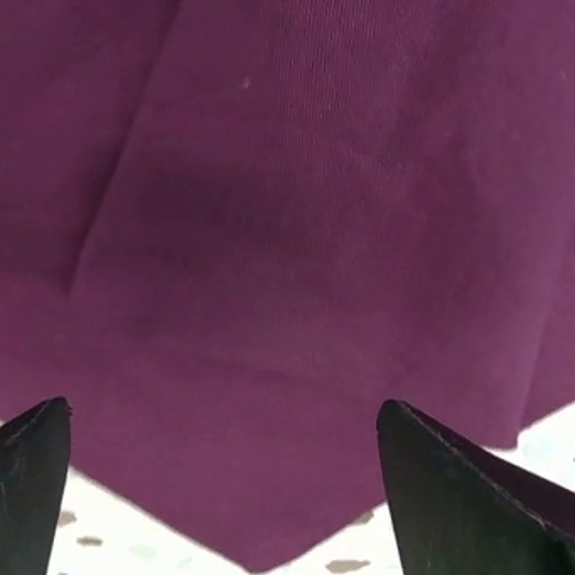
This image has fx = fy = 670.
The arm's lateral step to align the jaws with the cloth seen at 228,184 is 1 millimeter to the right.
The cloth seen at 228,184 has a depth from the camera of 168 millimeters.
